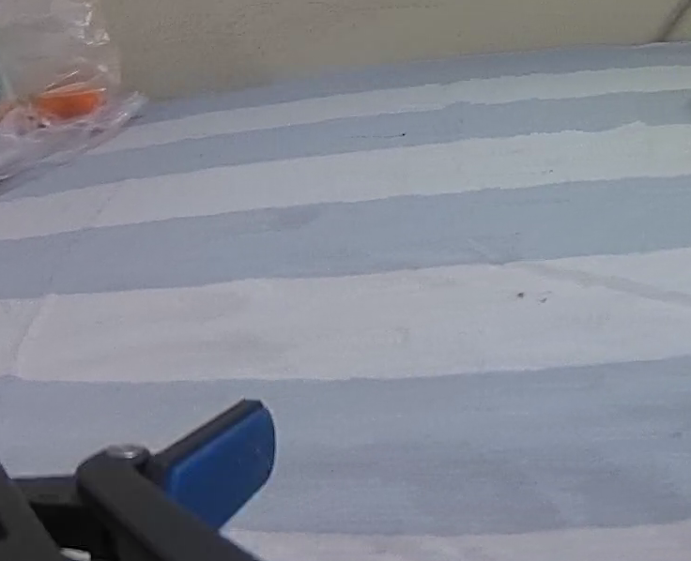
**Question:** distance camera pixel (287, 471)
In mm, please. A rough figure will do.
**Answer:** It's roughly 207 mm from the lens.

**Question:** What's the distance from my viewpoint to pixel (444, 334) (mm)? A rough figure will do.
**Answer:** The camera is 240 mm from pixel (444, 334).

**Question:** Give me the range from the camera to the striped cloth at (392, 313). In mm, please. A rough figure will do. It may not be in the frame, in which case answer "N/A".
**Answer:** About 257 mm from the camera.

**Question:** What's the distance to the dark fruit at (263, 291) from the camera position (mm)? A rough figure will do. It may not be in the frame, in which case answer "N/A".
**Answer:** N/A

